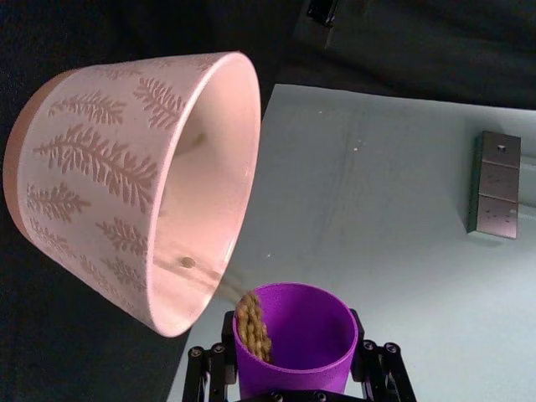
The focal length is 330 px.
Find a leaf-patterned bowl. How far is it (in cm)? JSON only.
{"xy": [131, 158], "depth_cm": 10.6}
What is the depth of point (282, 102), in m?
0.919
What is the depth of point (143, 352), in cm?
32.0
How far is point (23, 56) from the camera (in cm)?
13.0
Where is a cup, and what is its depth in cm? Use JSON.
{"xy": [311, 327], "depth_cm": 16.0}
